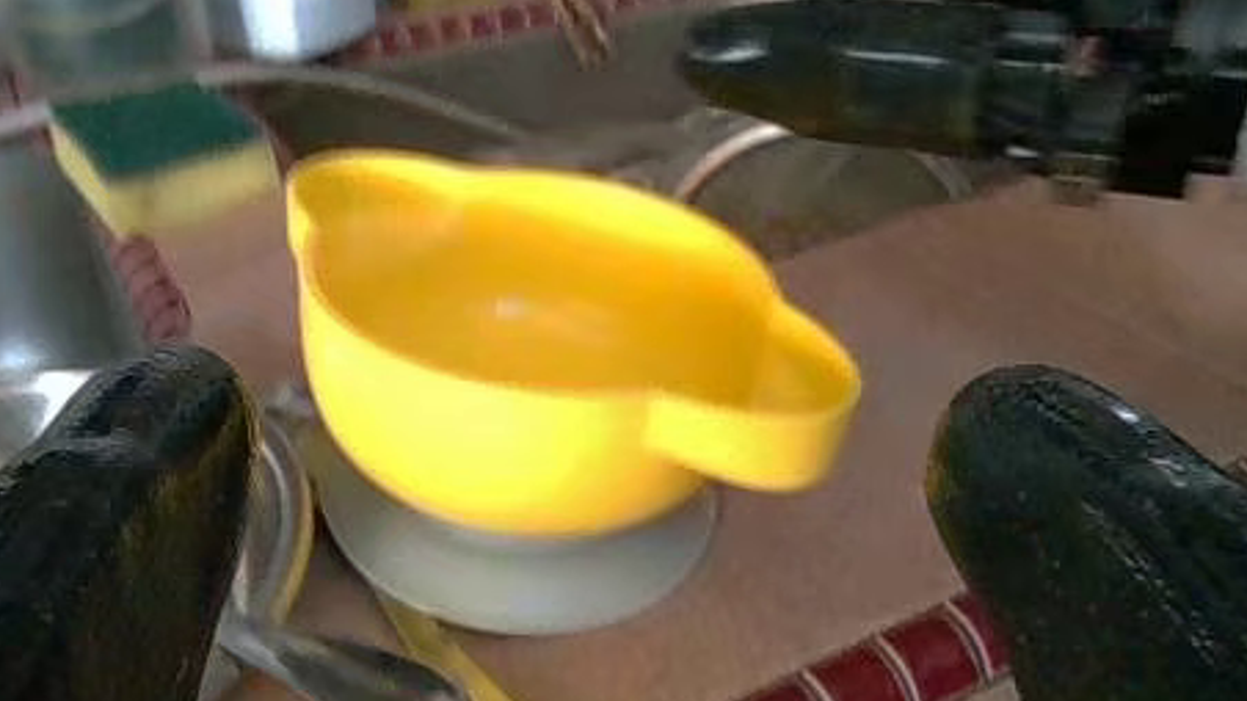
If the robot picked up the yellow bowl at <547, 351> and set it down at the yellow-green sponge at <161, 158>, would the object move farther from the camera or closer to the camera? Format: JSON
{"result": "farther"}
To reach the yellow-green sponge at <161, 158>, does the yellow bowl at <547, 351> need to go left or right, judging by the image? Format: JSON
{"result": "left"}
When the yellow-green sponge at <161, 158> is moved to the yellow bowl at <547, 351>, is the motion up or down in the image? Format: JSON
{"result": "down"}
Estimate the width of the yellow bowl at <547, 351>: is it below 10 inches? Format: JSON
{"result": true}
